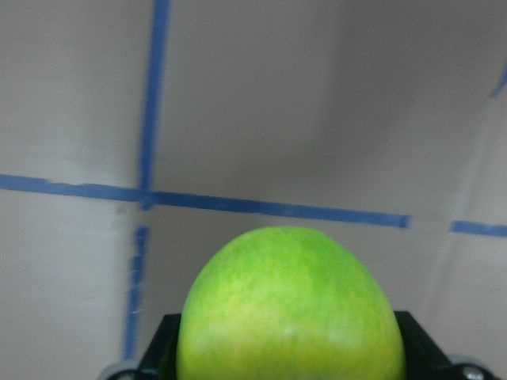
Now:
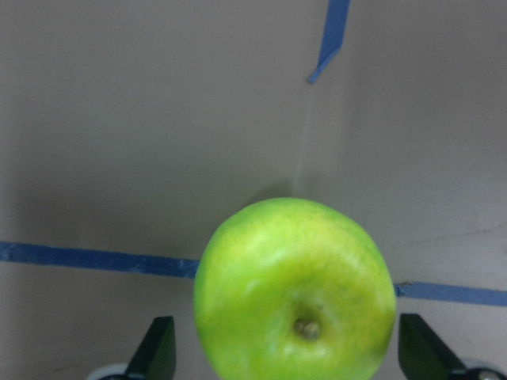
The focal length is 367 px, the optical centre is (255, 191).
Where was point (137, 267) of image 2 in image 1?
[366, 219]
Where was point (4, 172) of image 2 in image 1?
[293, 159]
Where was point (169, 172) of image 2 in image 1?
[393, 157]
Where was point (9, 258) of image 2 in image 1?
[289, 214]
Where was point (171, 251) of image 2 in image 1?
[388, 209]
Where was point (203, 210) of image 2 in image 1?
[411, 182]
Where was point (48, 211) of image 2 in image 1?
[316, 184]
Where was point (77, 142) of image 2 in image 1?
[339, 139]
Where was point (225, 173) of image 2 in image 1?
[428, 157]
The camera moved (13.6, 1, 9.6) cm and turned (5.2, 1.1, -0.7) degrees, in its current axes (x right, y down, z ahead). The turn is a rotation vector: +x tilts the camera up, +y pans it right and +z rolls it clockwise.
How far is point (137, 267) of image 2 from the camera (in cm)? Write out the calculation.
In image 1: (366, 219)
Lens distortion: small
With the camera's turn undone = (366, 219) rotated by (-5.2, -1.1, 0.7) degrees = (359, 254)
Shift in x = 359 − 137 = 222 px
Pixels from centre = 359 − 255 = 104 px
Depth = (focal length × move right − pixels from centre × move ahead) / shift = (367 × 13.6 − 104 × 9.6) / 222 = (4991.2 − 998.4) / 222 = 3992.8 / 222 = 18.0 cm
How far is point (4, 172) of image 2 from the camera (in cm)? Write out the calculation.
In image 1: (293, 159)
Lens distortion: small
With the camera's turn undone = (293, 159) rotated by (-5.2, -1.1, 0.7) degrees = (286, 193)
Shift in x = 286 − 4 = 282 px
Pixels from centre = 286 − 255 = 31 px
Depth = (focal length × move right − pixels from centre × move ahead) / shift = (367 × 13.6 − 31 × 9.6) / 282 = (4991.2 − 297.6) / 282 = 4693.6 / 282 = 16.6 cm
